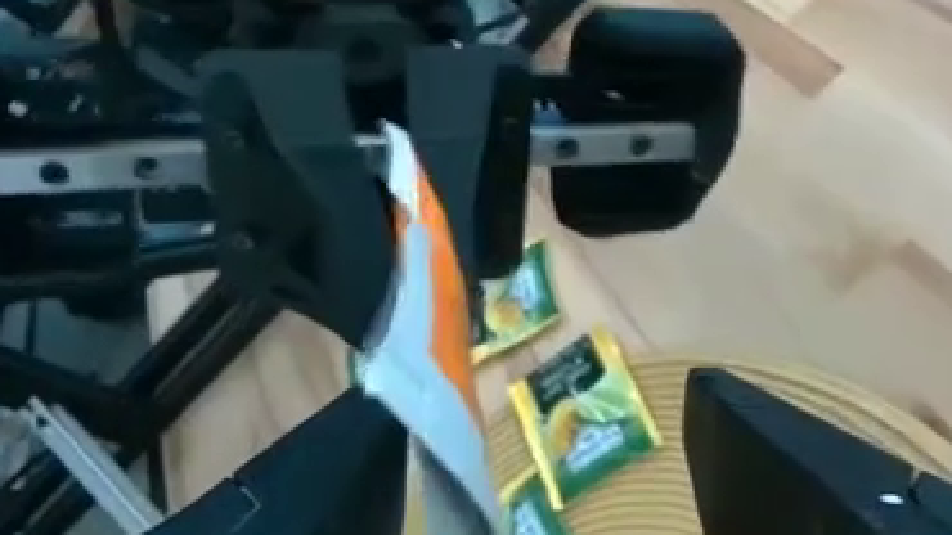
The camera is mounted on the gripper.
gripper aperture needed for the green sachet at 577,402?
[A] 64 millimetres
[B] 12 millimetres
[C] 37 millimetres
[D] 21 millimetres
[A]
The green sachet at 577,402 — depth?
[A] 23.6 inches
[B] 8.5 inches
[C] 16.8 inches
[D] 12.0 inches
[C]
